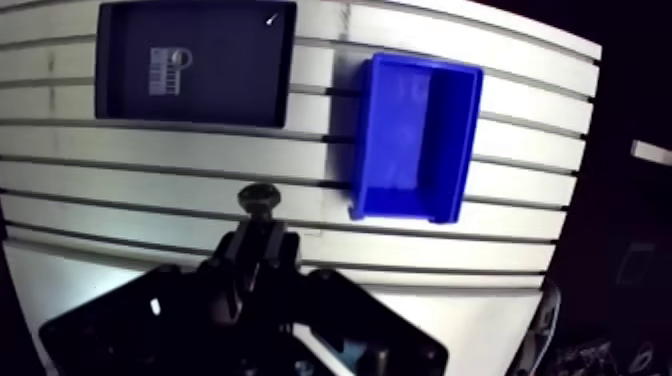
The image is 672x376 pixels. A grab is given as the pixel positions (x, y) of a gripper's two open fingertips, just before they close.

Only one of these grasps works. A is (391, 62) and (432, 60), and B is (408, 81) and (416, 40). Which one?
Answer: B

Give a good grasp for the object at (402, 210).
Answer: [[346, 100], [384, 119]]

